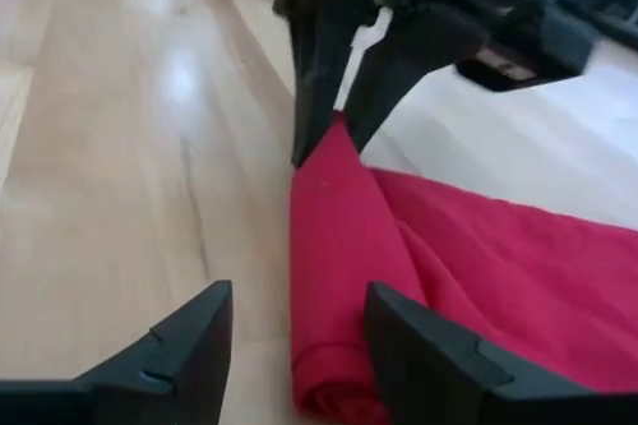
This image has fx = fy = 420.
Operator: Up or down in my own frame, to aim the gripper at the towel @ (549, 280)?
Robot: down
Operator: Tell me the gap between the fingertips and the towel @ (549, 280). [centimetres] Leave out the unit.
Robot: 12.8
